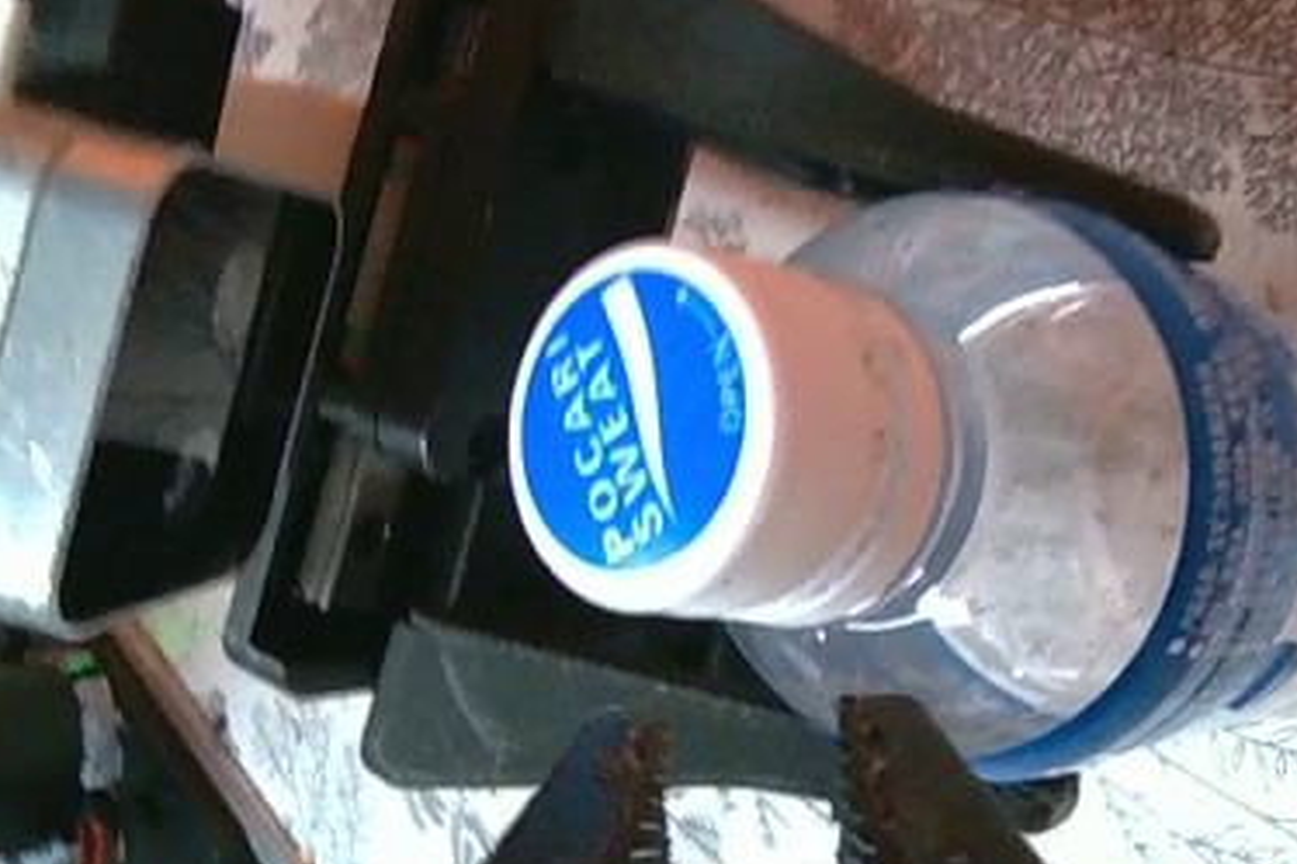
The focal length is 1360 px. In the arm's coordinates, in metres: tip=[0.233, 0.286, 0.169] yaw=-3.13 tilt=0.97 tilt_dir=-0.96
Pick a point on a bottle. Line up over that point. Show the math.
Bottle: pixel (976, 459)
Where the gripper would land: (1041, 746)
Error right in the image ~ 0.004 m
Error up in the image ~ 0.025 m
Image right, in the arm's axes = (cos(yaw), sin(yaw)) = (cos(-3.13), sin(-3.13)) = (-1.000, -0.012)
Image up, in the arm's axes = (-sin(yaw), cos(yaw)) = (0.012, -1.000)
Move = error right * image right + error up * image up = 0.004 * (-1.000, -0.012) + 0.025 * (0.012, -1.000) = (-0.004, -0.025) m
New position = tip + move = (0.233, 0.286) + (-0.004, -0.025) = (0.229, 0.261) m
Length of the move = sqrt((-0.004)**2 + (-0.025)**2) = 0.025 m
Already lined up (within 0.02 m)? 0.025 >= 0.02, so no
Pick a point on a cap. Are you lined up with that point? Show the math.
Cap: pixel (729, 438)
Where the gripper would land: (1041, 746)
Error right in the image ~ 0.000 m
Error up in the image ~ 0.023 m
Image right, in the arm's axes = (cos(yaw), sin(yaw)) = (cos(-3.13), sin(-3.13)) = (-1.000, -0.012)
Image up, in the arm's axes = (-sin(yaw), cos(yaw)) = (0.012, -1.000)
Move = error right * image right + error up * image up = 0.000 * (-1.000, -0.012) + 0.023 * (0.012, -1.000) = (0.000, -0.023) m
New position = tip + move = (0.233, 0.286) + (0.000, -0.023) = (0.233, 0.263) m
Length of the move = sqrt(0.000**2 + (-0.023)**2) = 0.023 m
Lined up (within 0.02 m)? 0.023 >= 0.02, so no
